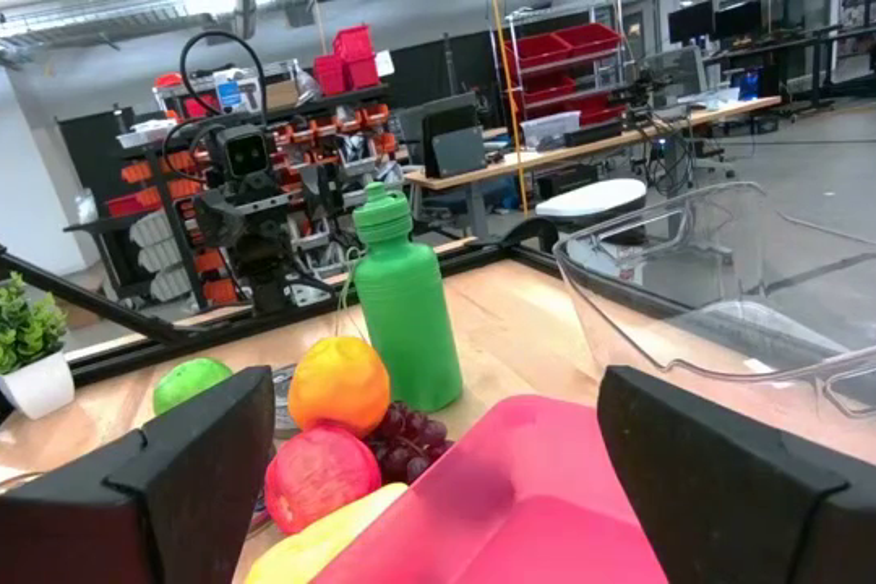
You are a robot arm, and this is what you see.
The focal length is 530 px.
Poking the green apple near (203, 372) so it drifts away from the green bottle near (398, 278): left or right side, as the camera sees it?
right
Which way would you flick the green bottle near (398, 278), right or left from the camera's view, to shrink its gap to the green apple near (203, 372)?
left
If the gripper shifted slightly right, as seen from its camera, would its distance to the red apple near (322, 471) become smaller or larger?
larger
